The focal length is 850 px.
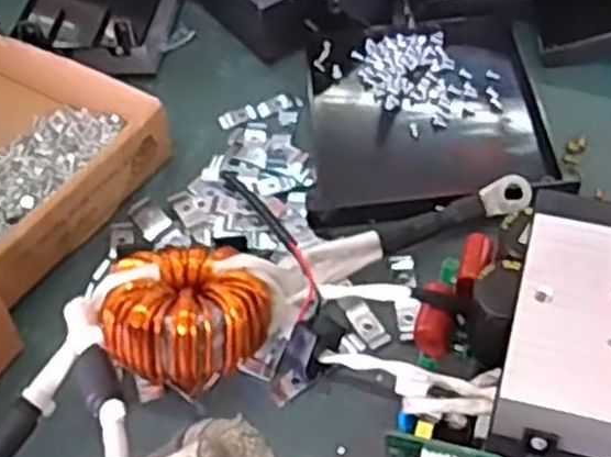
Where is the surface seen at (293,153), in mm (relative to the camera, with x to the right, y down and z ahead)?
(-6, -43, 485)

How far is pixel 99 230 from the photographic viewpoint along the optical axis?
1.481 ft

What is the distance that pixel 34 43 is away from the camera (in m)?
0.52

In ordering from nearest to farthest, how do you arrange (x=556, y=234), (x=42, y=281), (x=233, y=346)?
(x=556, y=234) < (x=233, y=346) < (x=42, y=281)

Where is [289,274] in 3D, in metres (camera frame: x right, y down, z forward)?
(-0.007, 0.021, 0.393)

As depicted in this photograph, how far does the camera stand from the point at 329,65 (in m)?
0.52

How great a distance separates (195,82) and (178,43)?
0.04m

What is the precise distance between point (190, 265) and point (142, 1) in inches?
9.08

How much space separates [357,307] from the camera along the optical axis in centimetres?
41.1

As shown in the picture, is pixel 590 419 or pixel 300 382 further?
pixel 300 382

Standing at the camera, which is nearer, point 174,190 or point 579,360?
point 579,360

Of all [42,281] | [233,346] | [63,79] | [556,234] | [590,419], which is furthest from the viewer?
[63,79]

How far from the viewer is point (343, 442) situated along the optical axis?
369 millimetres

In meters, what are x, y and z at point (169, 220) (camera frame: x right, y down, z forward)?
(-0.071, -0.004, 0.457)

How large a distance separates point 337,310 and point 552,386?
0.506ft

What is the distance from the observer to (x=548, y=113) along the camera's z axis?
484 millimetres

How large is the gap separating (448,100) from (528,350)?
9.51 inches

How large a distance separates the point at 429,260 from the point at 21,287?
0.655 feet

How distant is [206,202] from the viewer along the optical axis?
0.46 metres

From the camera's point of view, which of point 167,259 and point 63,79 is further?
point 63,79

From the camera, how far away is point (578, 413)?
0.27 meters

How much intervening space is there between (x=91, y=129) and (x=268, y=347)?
179mm

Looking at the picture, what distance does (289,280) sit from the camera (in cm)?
39.2
